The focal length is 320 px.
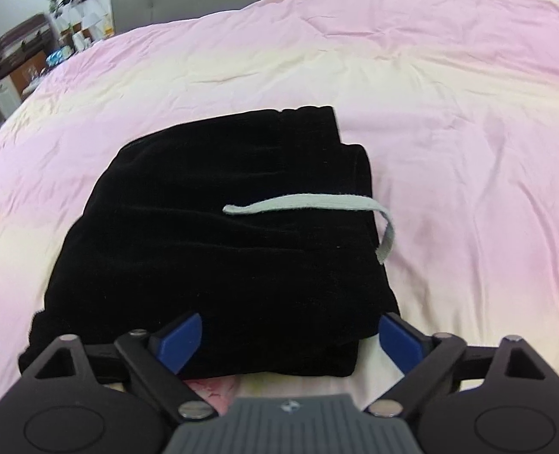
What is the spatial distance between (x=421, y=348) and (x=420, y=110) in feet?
1.26

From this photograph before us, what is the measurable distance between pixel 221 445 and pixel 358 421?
25 millimetres

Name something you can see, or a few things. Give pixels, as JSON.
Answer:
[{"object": "black pants", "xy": [226, 247]}, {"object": "pale grey drawstring", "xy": [317, 201]}]

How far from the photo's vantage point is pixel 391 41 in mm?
523

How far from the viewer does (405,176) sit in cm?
31.7

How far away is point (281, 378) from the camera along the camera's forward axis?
214 millimetres

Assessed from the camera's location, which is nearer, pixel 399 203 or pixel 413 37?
pixel 399 203

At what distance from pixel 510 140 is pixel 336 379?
35.3cm

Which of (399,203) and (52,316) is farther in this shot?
(399,203)

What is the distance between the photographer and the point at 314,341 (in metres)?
0.18

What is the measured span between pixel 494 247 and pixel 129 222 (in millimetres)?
321

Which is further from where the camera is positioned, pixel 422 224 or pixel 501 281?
pixel 422 224

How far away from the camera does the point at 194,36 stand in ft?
2.34

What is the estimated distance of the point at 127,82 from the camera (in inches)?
25.17

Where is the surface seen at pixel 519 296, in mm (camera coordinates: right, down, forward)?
(205, 58, 214)

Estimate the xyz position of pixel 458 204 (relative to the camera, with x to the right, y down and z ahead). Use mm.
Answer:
(178, -24, 285)

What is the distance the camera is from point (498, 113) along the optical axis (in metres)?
0.36

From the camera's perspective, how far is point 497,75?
42.7 cm
